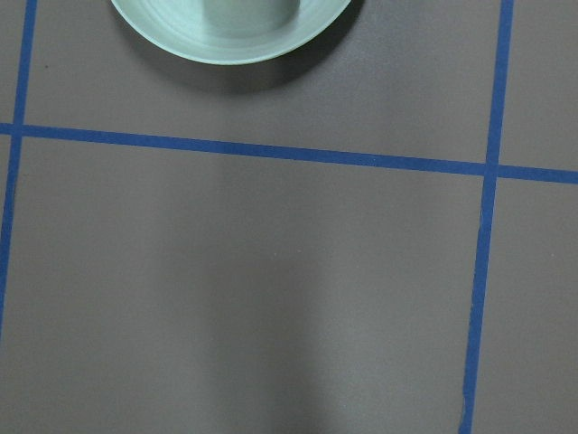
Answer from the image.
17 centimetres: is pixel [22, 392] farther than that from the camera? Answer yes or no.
yes
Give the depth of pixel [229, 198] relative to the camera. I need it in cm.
Its depth is about 35.5 centimetres.
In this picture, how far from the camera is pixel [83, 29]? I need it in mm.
About 364 millimetres.
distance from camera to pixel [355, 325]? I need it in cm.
Maybe 34.8 centimetres.
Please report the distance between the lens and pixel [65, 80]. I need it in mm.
Somewhere near 366 millimetres.
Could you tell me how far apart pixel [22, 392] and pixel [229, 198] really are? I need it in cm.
25.5 centimetres
